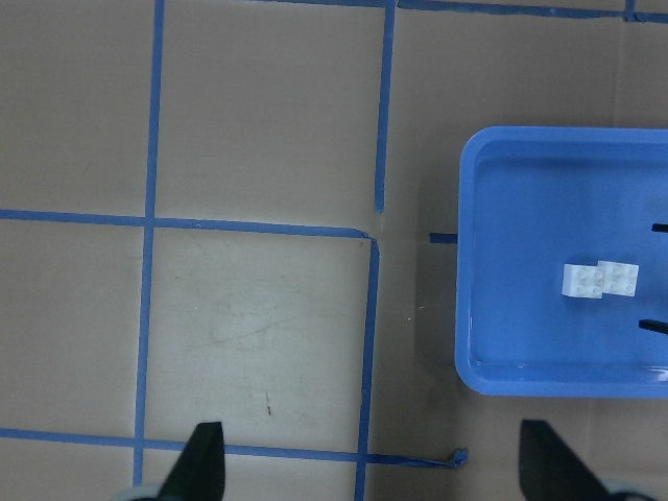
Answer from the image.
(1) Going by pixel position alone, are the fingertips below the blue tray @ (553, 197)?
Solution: Yes.
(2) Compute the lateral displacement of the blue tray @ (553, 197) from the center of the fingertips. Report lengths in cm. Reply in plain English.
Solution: Just about 21.1 centimetres to the right.
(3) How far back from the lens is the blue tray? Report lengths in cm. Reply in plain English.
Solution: The camera is 50.5 centimetres from the blue tray.
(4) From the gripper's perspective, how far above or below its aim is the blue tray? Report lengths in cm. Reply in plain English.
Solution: Offset is 7.5 centimetres up.
